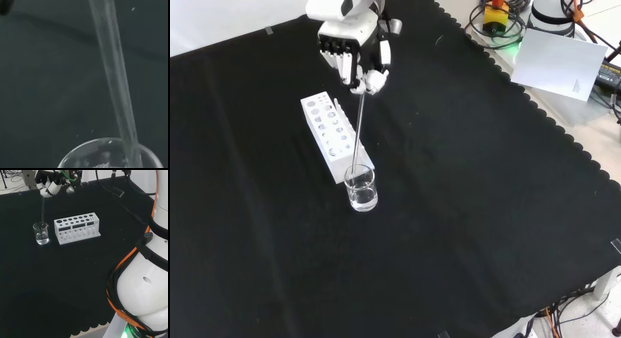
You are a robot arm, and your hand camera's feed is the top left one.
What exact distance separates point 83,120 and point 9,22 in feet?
0.677

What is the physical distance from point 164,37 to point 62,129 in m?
0.175

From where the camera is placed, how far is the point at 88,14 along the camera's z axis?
0.624 meters

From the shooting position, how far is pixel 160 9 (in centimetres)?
61.6

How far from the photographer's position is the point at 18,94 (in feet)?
1.716

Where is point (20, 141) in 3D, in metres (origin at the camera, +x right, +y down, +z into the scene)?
(-0.061, 0.056, 0.471)

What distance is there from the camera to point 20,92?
0.525 meters

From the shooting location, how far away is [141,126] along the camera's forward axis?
474 millimetres

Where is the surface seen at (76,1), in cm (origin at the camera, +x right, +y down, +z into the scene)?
(-1.1, -10.8, 65.0)

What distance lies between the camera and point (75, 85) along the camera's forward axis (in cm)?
52.6

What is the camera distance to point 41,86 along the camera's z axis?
0.530 meters

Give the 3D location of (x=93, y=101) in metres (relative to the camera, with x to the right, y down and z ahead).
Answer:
(0.010, 0.018, 0.504)

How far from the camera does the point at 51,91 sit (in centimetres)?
52.2

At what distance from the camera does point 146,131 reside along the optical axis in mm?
468

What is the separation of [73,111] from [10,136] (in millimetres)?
68

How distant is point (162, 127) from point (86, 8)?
0.737 ft
